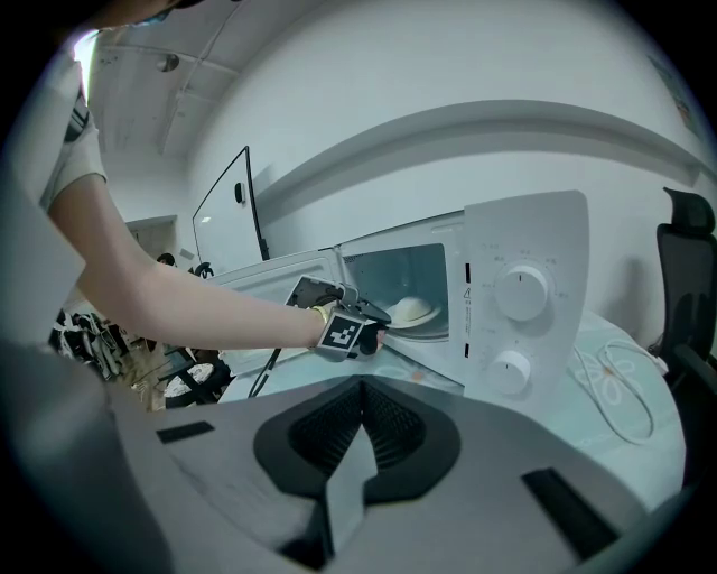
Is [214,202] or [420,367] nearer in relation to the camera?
[420,367]

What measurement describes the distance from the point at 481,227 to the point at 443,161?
0.764m

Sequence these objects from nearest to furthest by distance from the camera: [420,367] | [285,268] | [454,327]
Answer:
1. [454,327]
2. [420,367]
3. [285,268]

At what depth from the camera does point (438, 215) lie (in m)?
0.180

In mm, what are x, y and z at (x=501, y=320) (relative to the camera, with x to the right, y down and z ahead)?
(122, 28, 121)

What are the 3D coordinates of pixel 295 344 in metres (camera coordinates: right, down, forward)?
(-0.080, 0.069, 0.193)

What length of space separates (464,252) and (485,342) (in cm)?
9.7

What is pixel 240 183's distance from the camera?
73.5cm

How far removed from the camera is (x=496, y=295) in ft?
0.380

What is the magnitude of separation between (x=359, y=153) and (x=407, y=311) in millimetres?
851

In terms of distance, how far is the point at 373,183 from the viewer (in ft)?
2.560

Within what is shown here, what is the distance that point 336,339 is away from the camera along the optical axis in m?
0.210

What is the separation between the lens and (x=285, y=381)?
324 mm

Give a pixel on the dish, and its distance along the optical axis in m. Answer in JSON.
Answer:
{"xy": [413, 311], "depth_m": 0.374}

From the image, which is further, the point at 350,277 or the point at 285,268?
the point at 350,277

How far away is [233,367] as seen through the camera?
13.49 inches

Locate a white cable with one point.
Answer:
[651,418]

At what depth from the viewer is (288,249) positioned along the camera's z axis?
1156 mm

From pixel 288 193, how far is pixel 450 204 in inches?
39.43
